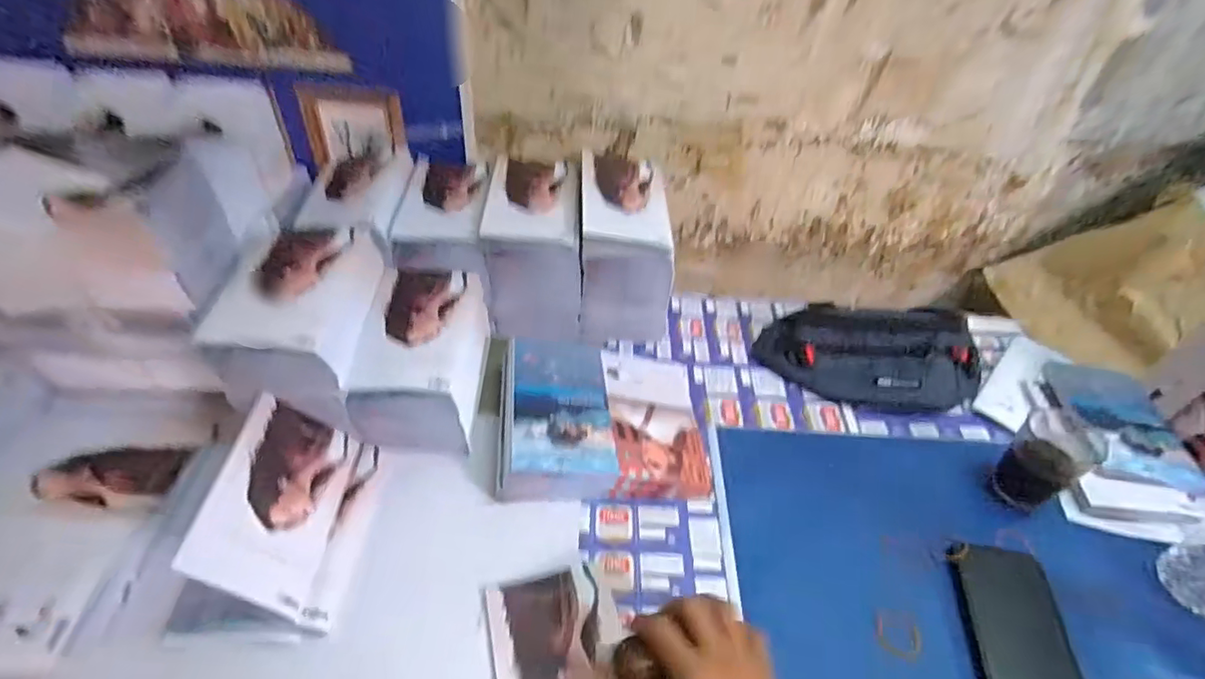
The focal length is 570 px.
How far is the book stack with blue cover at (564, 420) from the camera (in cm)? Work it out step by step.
Edge pixels: (554, 341), (554, 500)
True span ~ 16.8 cm
Span in the image = 500 - 341 = 159 px
Distance from the camera = focal length * true span / span in the image = 570 * 16.8 / 159 = 60.2 cm
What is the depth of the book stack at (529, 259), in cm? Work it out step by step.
Edge pixels: (531, 162), (529, 338)
True span ~ 22.7 cm
Span in the image = sqrt((531 - 529)**2 + (338 - 162)**2) = 176 px
Distance from the camera = focal length * true span / span in the image = 570 * 22.7 / 176 = 73.5 cm
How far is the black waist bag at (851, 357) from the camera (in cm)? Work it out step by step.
Edge pixels: (750, 354), (981, 366)
True span ~ 28.2 cm
Span in the image = sqrt((981 - 750)**2 + (366 - 354)**2) = 231 px
Distance from the camera = focal length * true span / span in the image = 570 * 28.2 / 231 = 69.6 cm
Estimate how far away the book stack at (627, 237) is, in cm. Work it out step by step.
Edge pixels: (628, 158), (627, 341)
True span ~ 23.6 cm
Span in the image = sqrt((628 - 627)**2 + (341 - 158)**2) = 183 px
Distance from the camera = focal length * true span / span in the image = 570 * 23.6 / 183 = 73.5 cm
